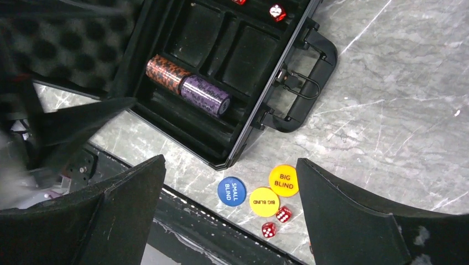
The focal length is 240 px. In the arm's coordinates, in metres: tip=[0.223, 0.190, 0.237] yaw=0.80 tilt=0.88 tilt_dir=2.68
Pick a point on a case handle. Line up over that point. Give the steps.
Case handle: pixel (287, 124)
Going straight down, the gripper lands at: (287, 136)
Offset right in the picture: about 0.004 m
Offset up in the picture: about 0.019 m
Picture right, in the arm's axes = (cos(yaw), sin(yaw)) = (cos(0.80), sin(0.80)) = (0.697, 0.717)
Picture up, in the arm's axes = (-sin(yaw), cos(yaw)) = (-0.717, 0.697)
Move = offset right * picture right + offset up * picture up = 0.004 * (0.697, 0.717) + 0.019 * (-0.717, 0.697) = (-0.011, 0.016) m
New position = tip + move = (0.223, 0.190) + (-0.011, 0.016) = (0.212, 0.206) m
Distance to move = sqrt((-0.011)^2 + 0.016^2) = 0.019 m
Already lined up (within 0.02 m)? 0.019 < 0.02, so yes
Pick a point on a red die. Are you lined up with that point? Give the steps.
Red die: pixel (269, 229)
Going straight down, the gripper lands at: (287, 136)
Offset right in the picture: about -0.023 m
Offset up in the picture: about -0.142 m
Picture right, in the arm's axes = (cos(yaw), sin(yaw)) = (cos(0.80), sin(0.80)) = (0.697, 0.717)
Picture up, in the arm's axes = (-sin(yaw), cos(yaw)) = (-0.717, 0.697)
Move = offset right * picture right + offset up * picture up = -0.023 * (0.697, 0.717) + (-0.142) * (-0.717, 0.697) = (0.086, -0.115) m
New position = tip + move = (0.223, 0.190) + (0.086, -0.115) = (0.309, 0.075) m
Distance to move = sqrt(0.086^2 + (-0.115)^2) = 0.144 m
Lined up (within 0.02 m)? 0.144 >= 0.02, so no
